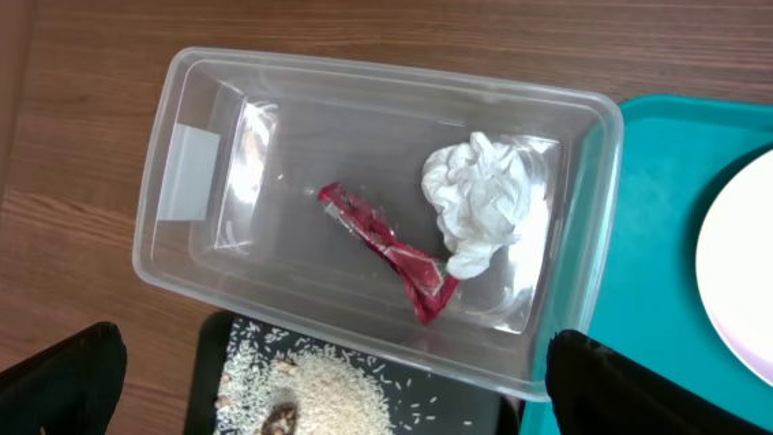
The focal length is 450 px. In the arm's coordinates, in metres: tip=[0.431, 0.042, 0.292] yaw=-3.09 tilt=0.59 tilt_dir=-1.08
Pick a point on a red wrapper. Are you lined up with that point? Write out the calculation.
Red wrapper: at (428, 284)
Going straight down, the gripper lands at: (429, 257)
Offset right in the picture ≈ 0.000 m
Offset up in the picture ≈ -0.021 m
Picture right, in the arm's axes = (cos(yaw), sin(yaw)) = (cos(-3.09), sin(-3.09)) = (-0.999, -0.052)
Picture up, in the arm's axes = (-sin(yaw), cos(yaw)) = (0.052, -0.999)
Move = offset right × picture right + offset up × picture up = 0.000 × (-0.999, -0.052) + (-0.021) × (0.052, -0.999) = (-0.001, 0.021) m
Target = tip + move = (0.431, 0.042) + (-0.001, 0.021) = (0.430, 0.063) m
Length of the move = √((-0.001)² + 0.021²) = 0.021 m
Lined up (within 0.02 m)? 0.021 ≥ 0.02, so no
